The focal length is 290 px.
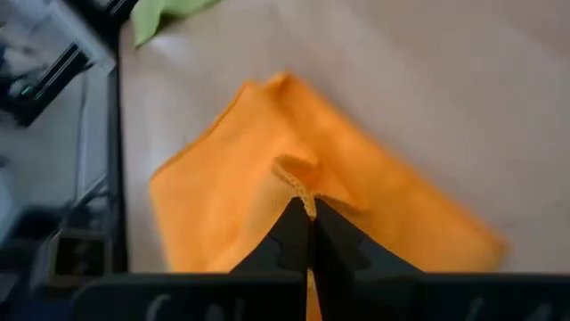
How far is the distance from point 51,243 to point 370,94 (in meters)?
0.27

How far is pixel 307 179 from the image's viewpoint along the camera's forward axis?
170mm

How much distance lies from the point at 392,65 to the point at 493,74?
5.6 centimetres

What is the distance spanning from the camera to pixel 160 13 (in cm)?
38.5

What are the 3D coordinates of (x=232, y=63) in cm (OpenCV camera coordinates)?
(-5.2, -9.6, 28.4)

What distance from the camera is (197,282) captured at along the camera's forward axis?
1.34 inches

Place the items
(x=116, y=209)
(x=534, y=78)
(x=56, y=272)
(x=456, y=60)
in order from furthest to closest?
(x=116, y=209)
(x=56, y=272)
(x=456, y=60)
(x=534, y=78)

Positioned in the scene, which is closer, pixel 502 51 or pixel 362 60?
pixel 502 51

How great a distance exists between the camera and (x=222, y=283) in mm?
34

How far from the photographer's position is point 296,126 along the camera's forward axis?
0.20 meters

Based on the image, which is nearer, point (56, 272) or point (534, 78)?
point (534, 78)

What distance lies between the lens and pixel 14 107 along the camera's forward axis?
54.2 cm

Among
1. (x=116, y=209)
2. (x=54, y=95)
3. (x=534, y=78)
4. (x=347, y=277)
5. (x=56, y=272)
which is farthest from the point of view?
(x=54, y=95)

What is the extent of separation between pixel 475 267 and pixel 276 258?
10.6 centimetres

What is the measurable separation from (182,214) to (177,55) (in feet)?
0.73

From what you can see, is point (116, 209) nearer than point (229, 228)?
No

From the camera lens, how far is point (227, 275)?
1.38 inches

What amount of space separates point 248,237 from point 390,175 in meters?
0.09

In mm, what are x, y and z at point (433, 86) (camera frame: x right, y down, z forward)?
(86, -44, 168)

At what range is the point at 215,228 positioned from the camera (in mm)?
201

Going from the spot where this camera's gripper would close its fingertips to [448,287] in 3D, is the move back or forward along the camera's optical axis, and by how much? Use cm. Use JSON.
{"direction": "back", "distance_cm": 7.4}

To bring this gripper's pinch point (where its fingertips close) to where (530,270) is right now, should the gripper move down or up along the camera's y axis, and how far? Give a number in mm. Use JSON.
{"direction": "down", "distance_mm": 26}

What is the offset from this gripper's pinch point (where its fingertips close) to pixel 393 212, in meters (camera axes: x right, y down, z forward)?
(0.044, 0.007, 0.038)

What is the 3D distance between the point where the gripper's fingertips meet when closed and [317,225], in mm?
24

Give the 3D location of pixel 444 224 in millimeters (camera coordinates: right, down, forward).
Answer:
(74, 29, 134)

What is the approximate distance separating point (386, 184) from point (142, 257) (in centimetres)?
21.7

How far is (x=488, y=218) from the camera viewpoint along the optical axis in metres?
0.13
